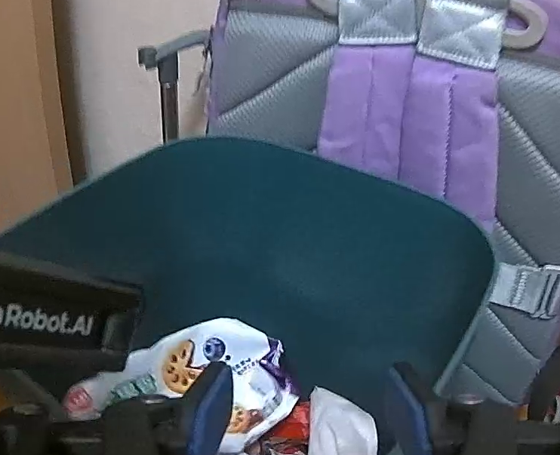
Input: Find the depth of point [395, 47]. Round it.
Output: about 32 cm
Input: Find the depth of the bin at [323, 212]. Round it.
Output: about 35 cm
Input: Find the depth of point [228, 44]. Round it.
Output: about 39 cm
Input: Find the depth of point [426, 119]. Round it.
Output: about 32 cm
